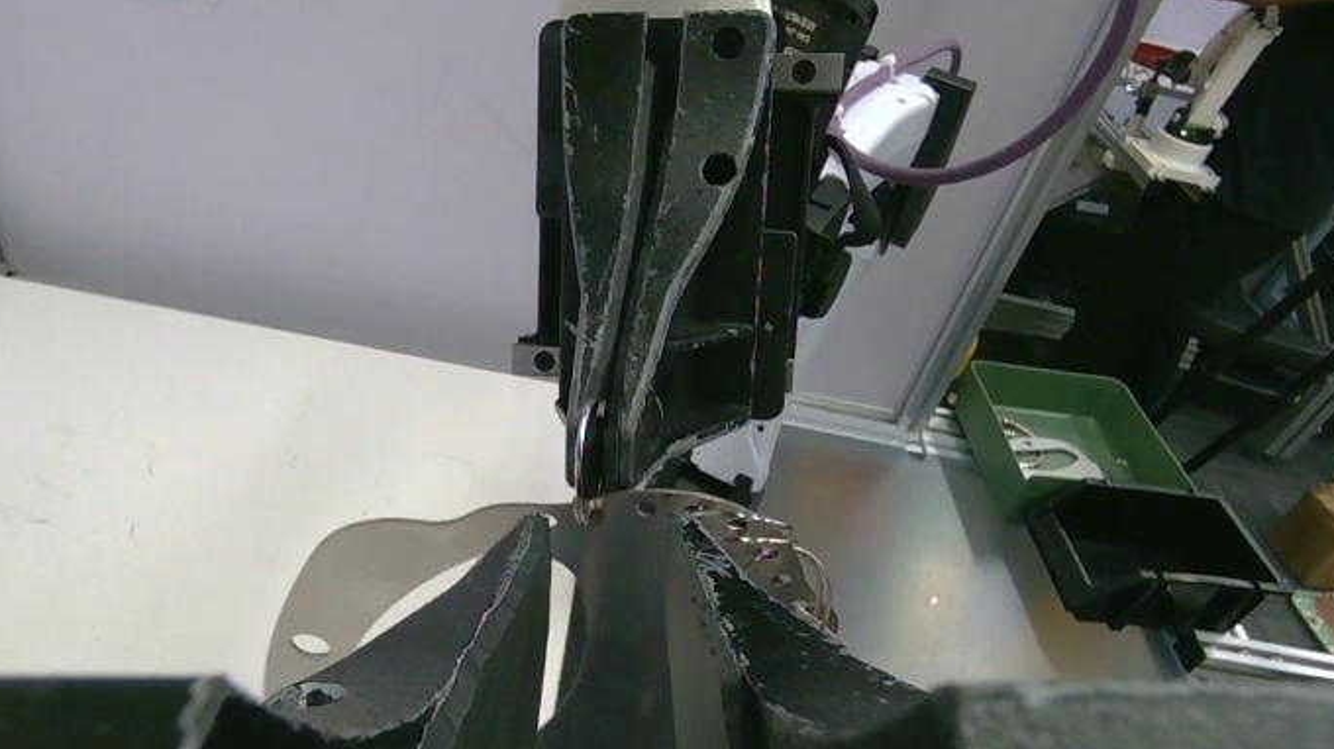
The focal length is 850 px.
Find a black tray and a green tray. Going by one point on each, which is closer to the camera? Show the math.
Black tray: at (1152, 540), depth ~ 81.3 cm
Green tray: at (1074, 422), depth ~ 97.6 cm
Compare the depths: 81.3 < 97.6
Answer: black tray
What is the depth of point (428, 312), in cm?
90.2
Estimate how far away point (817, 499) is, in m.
0.815
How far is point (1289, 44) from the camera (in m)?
1.516
